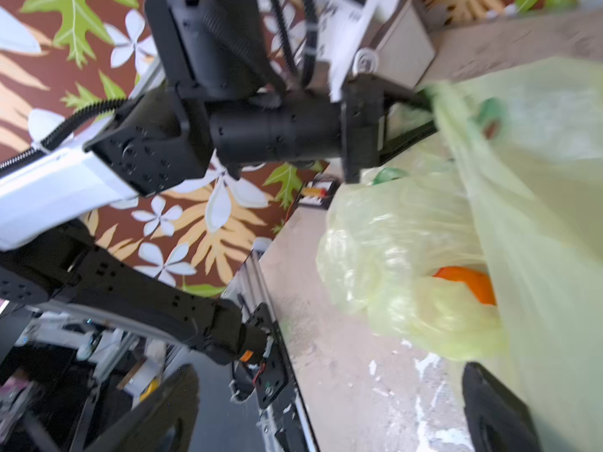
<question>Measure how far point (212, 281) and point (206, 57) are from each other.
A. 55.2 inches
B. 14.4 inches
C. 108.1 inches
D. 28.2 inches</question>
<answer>D</answer>
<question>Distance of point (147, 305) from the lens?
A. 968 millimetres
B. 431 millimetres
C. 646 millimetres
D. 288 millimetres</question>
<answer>B</answer>
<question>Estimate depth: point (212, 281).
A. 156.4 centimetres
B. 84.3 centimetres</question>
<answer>B</answer>
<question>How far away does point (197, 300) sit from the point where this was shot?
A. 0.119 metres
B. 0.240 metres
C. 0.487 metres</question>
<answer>C</answer>
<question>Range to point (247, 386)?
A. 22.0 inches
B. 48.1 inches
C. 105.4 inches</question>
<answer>A</answer>
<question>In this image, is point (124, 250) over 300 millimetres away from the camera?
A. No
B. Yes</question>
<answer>B</answer>
